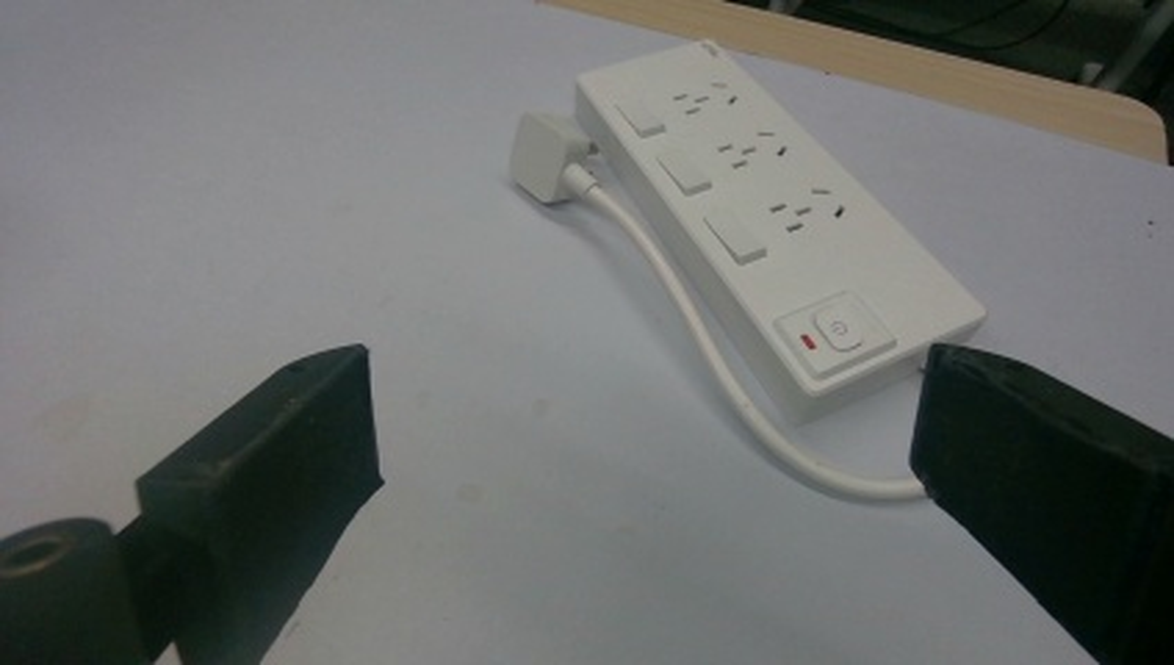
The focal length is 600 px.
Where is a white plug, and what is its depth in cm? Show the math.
Location: (552, 145)
Opposite edges: (532, 194), (562, 117)
Apparent size = √((562 − 532)² + (194 − 117)²) = 83 px
Real size ≈ 3.9 cm
Distance from the camera = focal length × real size ÷ apparent size = 600 × 3.9 ÷ 83 = 28.2 cm
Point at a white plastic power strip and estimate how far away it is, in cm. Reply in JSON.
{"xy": [834, 297], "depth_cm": 23.3}
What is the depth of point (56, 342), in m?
0.258
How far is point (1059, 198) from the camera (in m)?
0.298
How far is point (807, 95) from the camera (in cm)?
34.5
